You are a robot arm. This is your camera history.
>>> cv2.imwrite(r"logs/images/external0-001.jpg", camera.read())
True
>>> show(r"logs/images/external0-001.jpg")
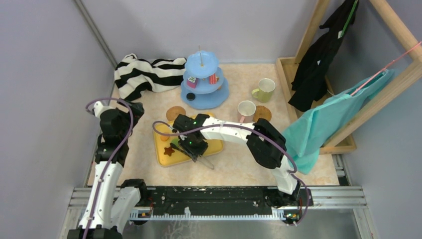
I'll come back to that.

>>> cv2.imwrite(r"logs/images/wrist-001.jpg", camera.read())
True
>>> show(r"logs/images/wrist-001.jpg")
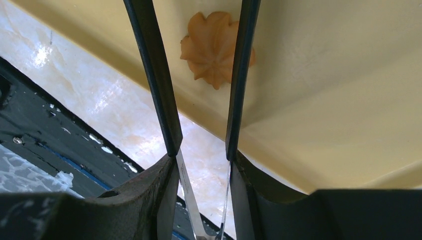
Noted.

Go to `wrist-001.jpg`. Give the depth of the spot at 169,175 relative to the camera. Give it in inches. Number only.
3.9
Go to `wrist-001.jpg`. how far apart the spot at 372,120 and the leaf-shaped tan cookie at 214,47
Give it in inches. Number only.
4.4
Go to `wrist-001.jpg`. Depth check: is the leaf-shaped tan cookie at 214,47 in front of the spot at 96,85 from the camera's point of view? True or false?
True.
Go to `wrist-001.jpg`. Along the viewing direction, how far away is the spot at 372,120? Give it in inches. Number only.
5.4
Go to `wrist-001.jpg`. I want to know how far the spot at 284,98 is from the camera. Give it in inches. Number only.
5.5
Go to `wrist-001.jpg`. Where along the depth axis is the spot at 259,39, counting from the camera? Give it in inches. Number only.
4.7
